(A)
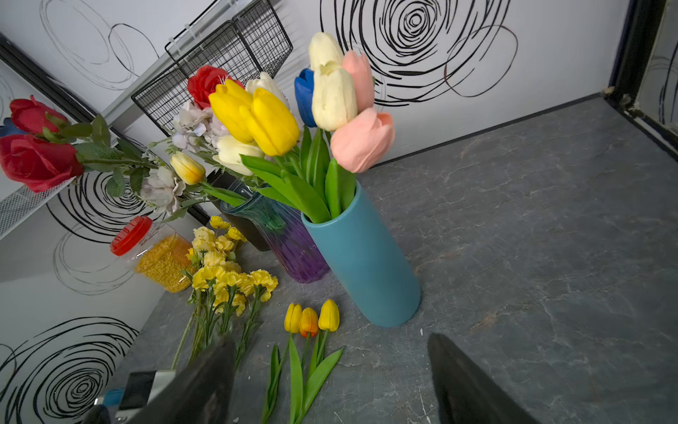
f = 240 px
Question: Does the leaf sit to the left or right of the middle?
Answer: left

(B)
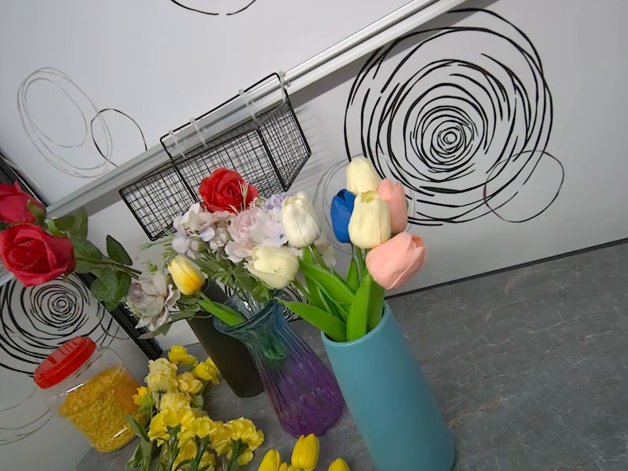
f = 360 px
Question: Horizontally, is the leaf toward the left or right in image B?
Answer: left

